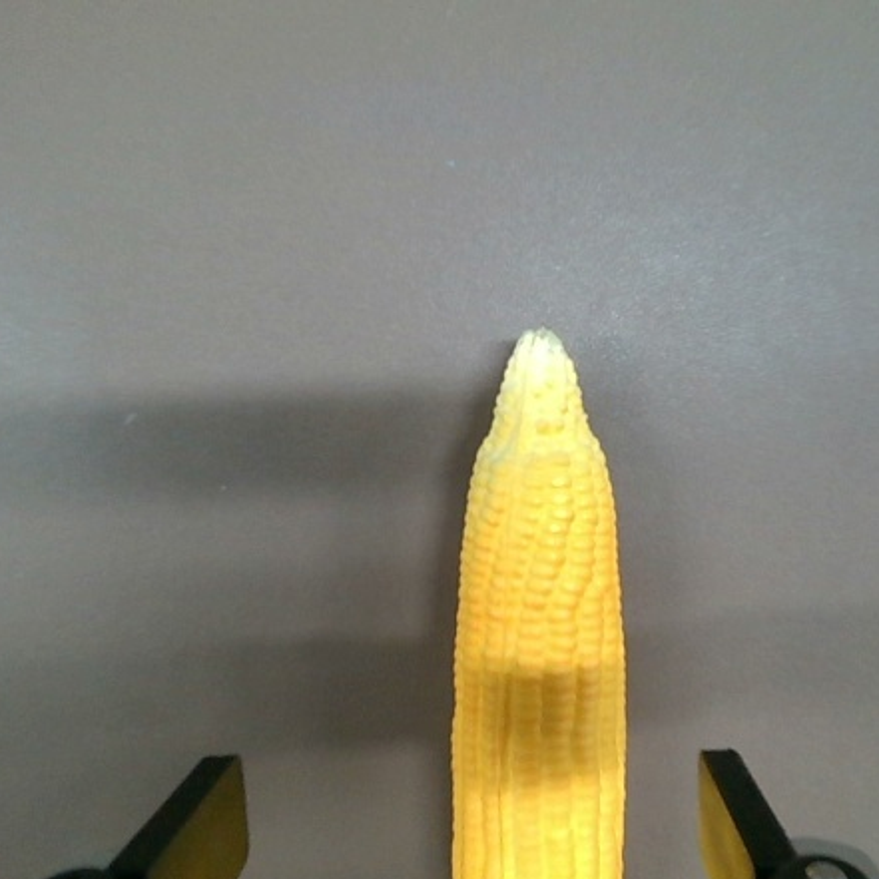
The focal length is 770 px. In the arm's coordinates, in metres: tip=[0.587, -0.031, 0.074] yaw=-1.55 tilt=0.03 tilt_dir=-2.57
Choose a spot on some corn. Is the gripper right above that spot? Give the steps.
Corn: pixel (541, 638)
Where the gripper would land: (478, 711)
Error right in the image ≈ 0.015 m
Error up in the image ≈ 0.020 m
Image right, in the arm's axes = (cos(yaw), sin(yaw)) = (cos(-1.55), sin(-1.55)) = (0.021, -1.000)
Image up, in the arm's axes = (-sin(yaw), cos(yaw)) = (1.000, 0.021)
Move = error right × image right + error up × image up = 0.015 × (0.021, -1.000) + 0.020 × (1.000, 0.021) = (0.020, -0.015) m
Goal = tip + move = (0.587, -0.031) + (0.020, -0.015) = (0.607, -0.046) m
Distance to move = √(0.020² + (-0.015)²) = 0.025 m
Lined up (within 0.02 m)? 0.025 ≥ 0.02, so no
